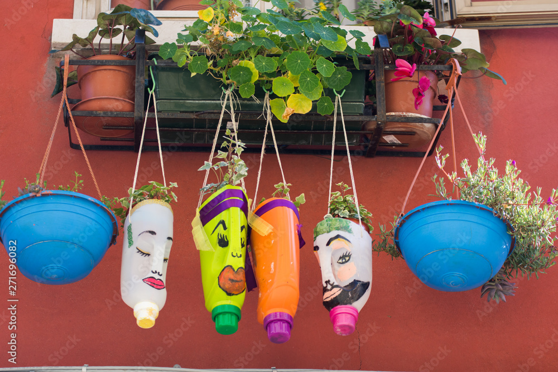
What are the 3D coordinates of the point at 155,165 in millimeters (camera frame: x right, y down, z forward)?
(-638, -107, 2914)

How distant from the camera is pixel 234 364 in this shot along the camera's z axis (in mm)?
2488

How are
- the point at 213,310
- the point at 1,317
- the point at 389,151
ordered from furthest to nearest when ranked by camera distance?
the point at 389,151 → the point at 1,317 → the point at 213,310

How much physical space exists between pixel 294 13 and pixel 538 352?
80.4 inches

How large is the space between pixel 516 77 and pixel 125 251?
7.89 ft

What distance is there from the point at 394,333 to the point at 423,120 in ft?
3.28

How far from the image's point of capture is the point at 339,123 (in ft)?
8.86

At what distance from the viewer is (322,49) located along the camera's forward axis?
2.56 metres

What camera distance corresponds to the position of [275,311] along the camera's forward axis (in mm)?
1862

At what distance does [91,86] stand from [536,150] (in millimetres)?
2319

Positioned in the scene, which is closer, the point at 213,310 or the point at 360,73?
the point at 213,310

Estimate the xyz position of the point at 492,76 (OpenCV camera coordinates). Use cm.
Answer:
(105, -54, 276)

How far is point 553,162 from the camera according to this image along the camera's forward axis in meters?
2.98

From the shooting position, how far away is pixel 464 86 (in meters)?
3.17

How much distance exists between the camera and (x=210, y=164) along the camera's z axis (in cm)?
212

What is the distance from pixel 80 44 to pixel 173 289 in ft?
4.42

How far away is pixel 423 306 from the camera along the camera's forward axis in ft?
8.67

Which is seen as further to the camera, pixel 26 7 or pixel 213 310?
pixel 26 7

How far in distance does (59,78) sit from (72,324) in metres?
1.19

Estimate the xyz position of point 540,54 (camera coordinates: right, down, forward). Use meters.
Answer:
(1.52, -0.76, 3.26)

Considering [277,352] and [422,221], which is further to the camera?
[277,352]

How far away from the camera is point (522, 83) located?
318 centimetres

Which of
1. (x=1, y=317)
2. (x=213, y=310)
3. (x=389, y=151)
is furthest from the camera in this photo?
(x=389, y=151)
